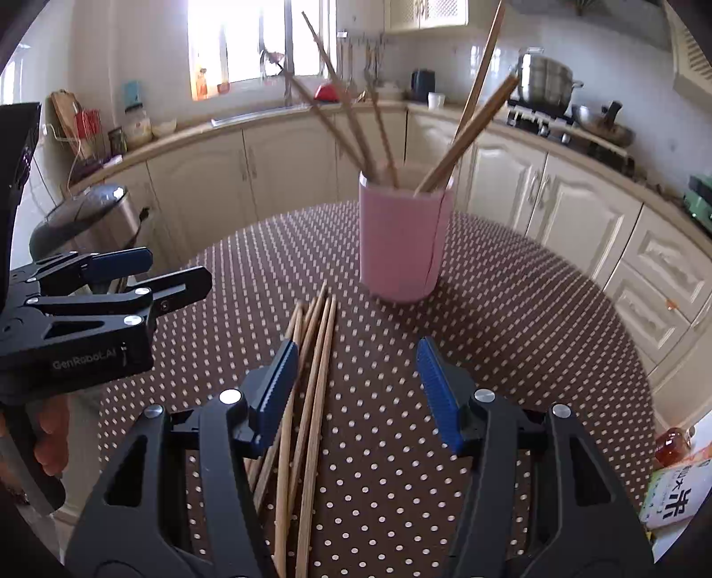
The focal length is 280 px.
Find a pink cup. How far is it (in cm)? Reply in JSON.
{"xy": [404, 229], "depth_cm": 22.5}
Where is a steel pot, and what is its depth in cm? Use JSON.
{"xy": [547, 83], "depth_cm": 74.1}
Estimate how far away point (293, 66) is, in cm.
144.3
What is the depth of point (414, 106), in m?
1.295
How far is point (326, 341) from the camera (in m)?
0.239
